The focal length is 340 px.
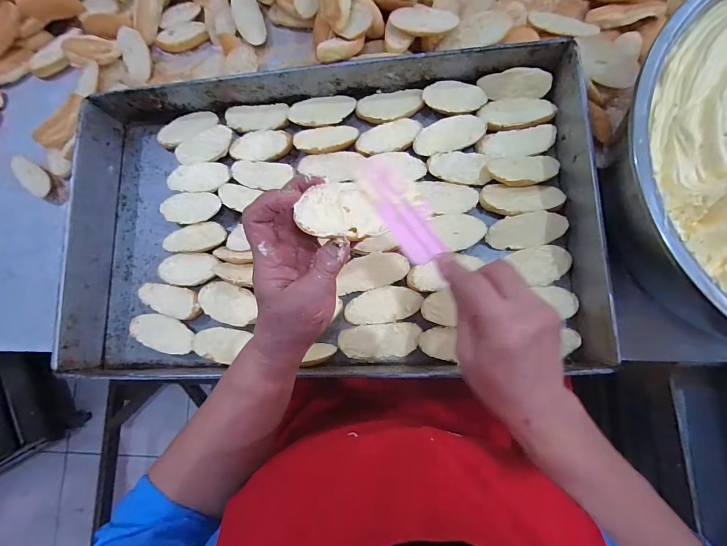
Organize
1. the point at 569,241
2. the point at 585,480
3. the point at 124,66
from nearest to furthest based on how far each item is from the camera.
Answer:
the point at 585,480, the point at 569,241, the point at 124,66

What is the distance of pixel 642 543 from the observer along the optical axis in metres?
0.220

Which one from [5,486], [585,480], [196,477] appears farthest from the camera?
[5,486]

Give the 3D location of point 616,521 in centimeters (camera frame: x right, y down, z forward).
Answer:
(16.8, 16.4, 22.4)

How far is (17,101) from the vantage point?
54.1 cm

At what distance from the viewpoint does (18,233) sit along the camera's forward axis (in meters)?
0.517

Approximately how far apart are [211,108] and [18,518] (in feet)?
5.404

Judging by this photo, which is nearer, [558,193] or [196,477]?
[196,477]

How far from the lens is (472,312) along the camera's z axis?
0.790ft

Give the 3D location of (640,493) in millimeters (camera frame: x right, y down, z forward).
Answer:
(197, 156, 240)

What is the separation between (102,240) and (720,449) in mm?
825

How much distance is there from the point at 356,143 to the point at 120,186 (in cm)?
34.9

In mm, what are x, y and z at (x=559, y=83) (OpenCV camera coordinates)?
(233, -225, 401)

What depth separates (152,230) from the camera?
1.552 feet

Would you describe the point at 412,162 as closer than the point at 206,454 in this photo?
No

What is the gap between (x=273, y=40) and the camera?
498 mm

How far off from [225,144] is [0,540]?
68.05 inches

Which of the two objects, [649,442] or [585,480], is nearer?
[585,480]

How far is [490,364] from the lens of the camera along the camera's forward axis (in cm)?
22.4

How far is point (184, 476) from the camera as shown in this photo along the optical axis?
26.4 centimetres

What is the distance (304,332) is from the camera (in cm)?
24.8

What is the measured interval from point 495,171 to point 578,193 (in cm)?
9.1

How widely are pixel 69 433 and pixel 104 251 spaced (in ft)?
3.442
